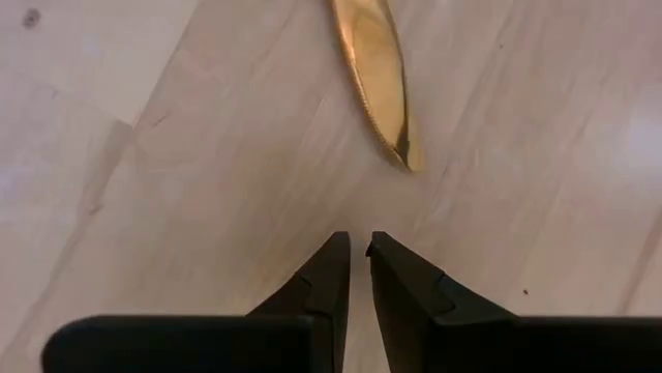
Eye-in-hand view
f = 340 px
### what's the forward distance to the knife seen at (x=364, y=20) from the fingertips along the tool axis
0.7 inches

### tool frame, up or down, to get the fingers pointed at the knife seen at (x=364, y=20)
up

